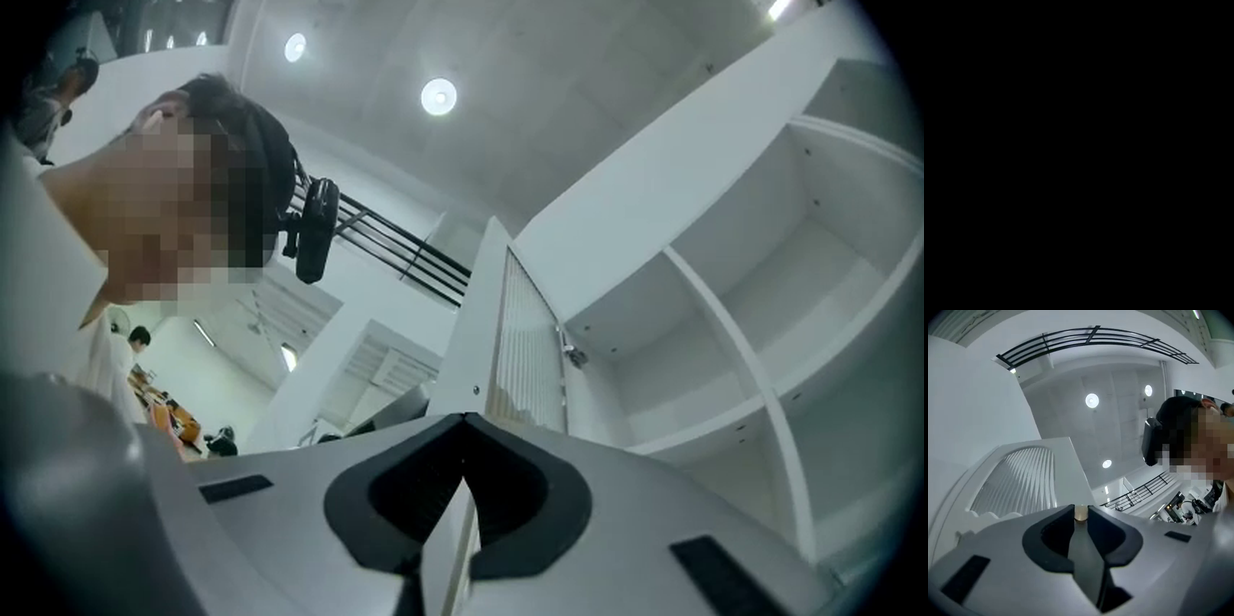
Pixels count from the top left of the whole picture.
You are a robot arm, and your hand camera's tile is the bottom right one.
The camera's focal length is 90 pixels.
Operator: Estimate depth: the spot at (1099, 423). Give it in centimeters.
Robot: I'd say 442.0 centimeters.
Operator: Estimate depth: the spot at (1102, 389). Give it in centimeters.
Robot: Estimated at 348.1 centimeters.
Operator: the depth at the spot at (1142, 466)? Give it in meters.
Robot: Estimated at 6.140 meters.
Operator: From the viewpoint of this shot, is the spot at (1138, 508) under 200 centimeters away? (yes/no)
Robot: no
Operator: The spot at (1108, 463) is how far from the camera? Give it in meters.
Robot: Around 4.633 meters.
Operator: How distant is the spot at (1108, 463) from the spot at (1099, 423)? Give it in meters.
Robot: They're about 2.146 meters apart.
